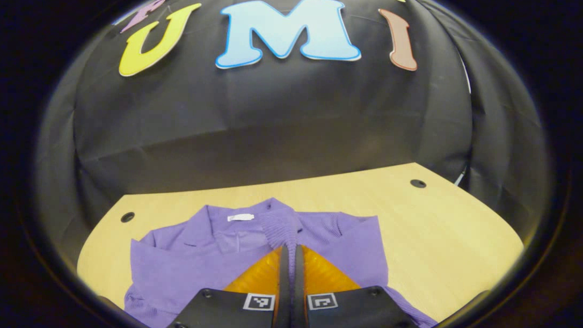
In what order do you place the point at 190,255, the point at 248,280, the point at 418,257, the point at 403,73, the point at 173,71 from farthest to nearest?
the point at 403,73 → the point at 173,71 → the point at 190,255 → the point at 418,257 → the point at 248,280

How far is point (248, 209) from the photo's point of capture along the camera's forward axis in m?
0.39

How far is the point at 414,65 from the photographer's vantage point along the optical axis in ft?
1.26

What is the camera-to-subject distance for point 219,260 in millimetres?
237

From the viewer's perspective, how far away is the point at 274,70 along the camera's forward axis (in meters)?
0.38

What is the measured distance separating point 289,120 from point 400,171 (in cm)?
42.5

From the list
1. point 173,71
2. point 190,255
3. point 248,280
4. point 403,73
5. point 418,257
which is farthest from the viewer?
point 403,73

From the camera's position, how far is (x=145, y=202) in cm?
41.5

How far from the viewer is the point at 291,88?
1.340 feet

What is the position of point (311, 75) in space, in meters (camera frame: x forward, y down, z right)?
(0.398, -0.265, 0.052)

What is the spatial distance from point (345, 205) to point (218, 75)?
19.84 inches

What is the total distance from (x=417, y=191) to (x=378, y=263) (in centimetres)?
31.3

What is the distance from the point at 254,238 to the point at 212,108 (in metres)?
0.38

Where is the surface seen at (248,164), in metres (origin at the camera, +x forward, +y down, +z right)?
(0.490, 0.000, -0.124)

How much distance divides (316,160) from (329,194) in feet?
0.42

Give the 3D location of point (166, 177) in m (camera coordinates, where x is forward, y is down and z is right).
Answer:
(0.467, 0.049, -0.421)

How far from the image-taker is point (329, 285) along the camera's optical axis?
0.07m

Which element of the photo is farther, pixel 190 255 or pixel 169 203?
pixel 169 203

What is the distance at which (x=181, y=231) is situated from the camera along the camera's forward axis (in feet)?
1.00

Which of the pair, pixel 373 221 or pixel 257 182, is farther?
pixel 257 182

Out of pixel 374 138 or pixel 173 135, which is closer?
pixel 173 135

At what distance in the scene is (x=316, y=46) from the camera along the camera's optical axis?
13.90 inches

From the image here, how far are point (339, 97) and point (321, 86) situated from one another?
0.06 metres
